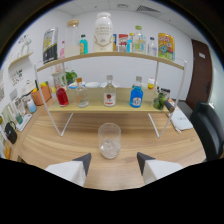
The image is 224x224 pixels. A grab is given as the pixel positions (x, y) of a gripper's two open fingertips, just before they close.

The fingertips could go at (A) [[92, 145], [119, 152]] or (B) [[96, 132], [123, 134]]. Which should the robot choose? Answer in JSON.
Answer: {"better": "B", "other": "slips"}

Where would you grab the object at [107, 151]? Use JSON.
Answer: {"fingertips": [[95, 137], [123, 137]]}

